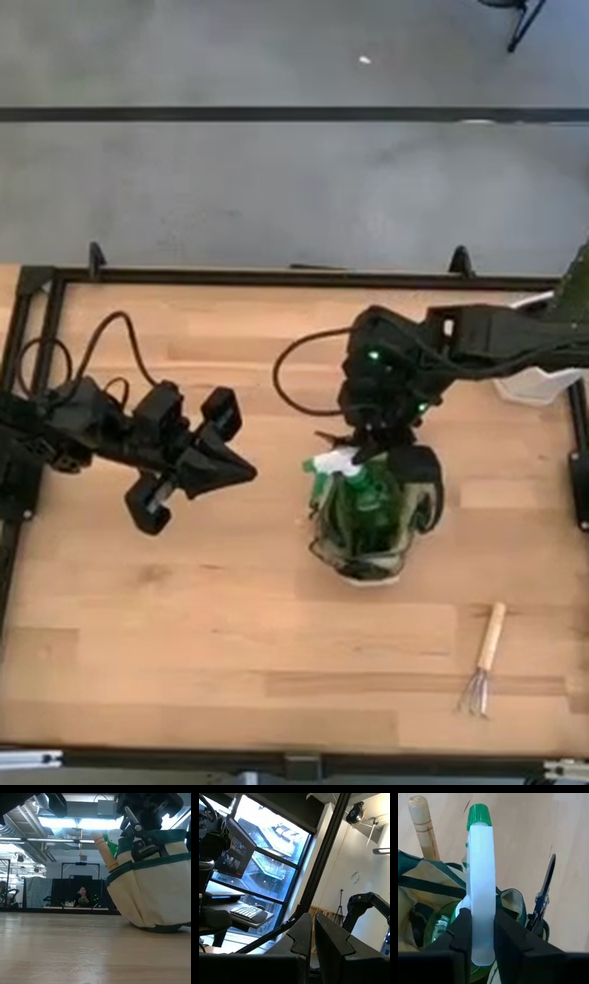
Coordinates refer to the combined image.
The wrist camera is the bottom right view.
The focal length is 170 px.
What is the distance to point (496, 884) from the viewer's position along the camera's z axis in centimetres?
27.5

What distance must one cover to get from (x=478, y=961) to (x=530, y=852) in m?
0.22

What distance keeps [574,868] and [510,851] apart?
0.10m

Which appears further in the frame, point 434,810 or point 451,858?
point 434,810

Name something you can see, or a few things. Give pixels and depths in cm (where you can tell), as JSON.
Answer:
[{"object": "spray bottle", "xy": [481, 872], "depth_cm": 9.5}, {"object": "wooden handle", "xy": [423, 827]}]

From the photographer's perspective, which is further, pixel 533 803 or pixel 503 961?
pixel 533 803

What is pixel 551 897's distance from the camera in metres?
0.27

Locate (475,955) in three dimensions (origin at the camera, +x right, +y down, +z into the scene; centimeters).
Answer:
(-1.0, 3.6, 9.3)

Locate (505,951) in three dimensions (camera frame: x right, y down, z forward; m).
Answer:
(0.005, 0.028, 0.079)

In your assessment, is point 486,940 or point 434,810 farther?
point 434,810

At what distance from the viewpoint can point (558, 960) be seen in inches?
1.75

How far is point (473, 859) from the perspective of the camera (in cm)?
9.6

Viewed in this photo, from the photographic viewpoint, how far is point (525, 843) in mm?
287

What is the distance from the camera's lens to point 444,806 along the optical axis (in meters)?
0.32

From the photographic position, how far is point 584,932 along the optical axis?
25.2 cm

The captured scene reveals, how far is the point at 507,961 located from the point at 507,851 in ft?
0.75

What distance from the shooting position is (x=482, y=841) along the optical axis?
10.0cm

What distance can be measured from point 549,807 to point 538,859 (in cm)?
9.3
